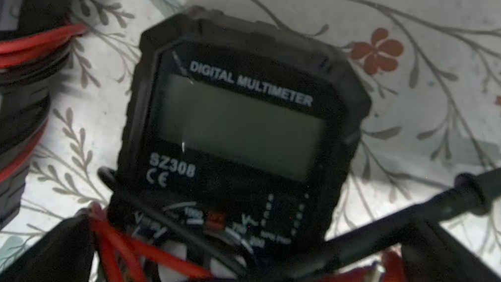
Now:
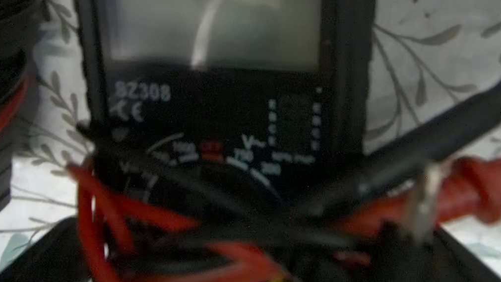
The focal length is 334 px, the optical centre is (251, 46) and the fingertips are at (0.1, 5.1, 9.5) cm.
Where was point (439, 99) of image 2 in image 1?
[380, 180]
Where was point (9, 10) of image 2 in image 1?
[49, 72]
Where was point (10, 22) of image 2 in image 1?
[46, 78]
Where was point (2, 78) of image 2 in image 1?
[31, 117]
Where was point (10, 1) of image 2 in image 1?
[50, 65]
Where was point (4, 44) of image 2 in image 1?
[37, 91]
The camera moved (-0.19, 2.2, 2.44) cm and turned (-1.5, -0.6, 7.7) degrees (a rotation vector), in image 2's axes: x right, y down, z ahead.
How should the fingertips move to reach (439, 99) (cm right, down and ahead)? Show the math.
In image 1: (380, 180)
Lens distortion: small, but non-square pixels can throw off triangulation
Estimated depth ≈ 10.2 cm
Right of the camera = (x − centre x) × depth ÷ focal length = (439 − 251) × 10.2 ÷ 334 = 5.7 cm
Down from the camera = (y − centre y) × depth ÷ focal length = (99 − 46) × 10.2 ÷ 334 = 1.6 cm
Offset = (right, down, depth) − fingertips = (5.7, 1.6, 10.2) − (0.1, 5.1, 9.5) = (5.6, -3.5, 0.7) cm
If I closed now, would that point be between the fingertips? no
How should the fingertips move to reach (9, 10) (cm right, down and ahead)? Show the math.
In image 1: (49, 72)
Lens distortion: small
With the camera's turn undone = (49, 72) rotated by (1.5, 0.6, -7.7) degrees = (59, 89)
Disparity in y = 89 − 10 = 79 px
Pixels from centre = 89 − 46 = 43 px
Depth = (focal length × move down − pixels from centre × move ahead) ÷ disparity = (334 × 2.2 − 43 × 2.44) ÷ 79 = (734.8 − 104.92) ÷ 79 = 629.88 ÷ 79 = 8.0 cm
Right of the camera = (x − centre x) × depth ÷ focal length = (9 − 251) × 8.0 ÷ 334 = -5.8 cm
Down from the camera = (y − centre y) × depth ÷ focal length = (10 − 46) × 8.0 ÷ 334 = -0.9 cm
Offset = (right, down, depth) − fingertips = (-5.8, -0.9, 8.0) − (0.1, 5.1, 9.5) = (-5.9, -6.0, -1.5) cm
If I closed now, would that point be between the fingertips? no
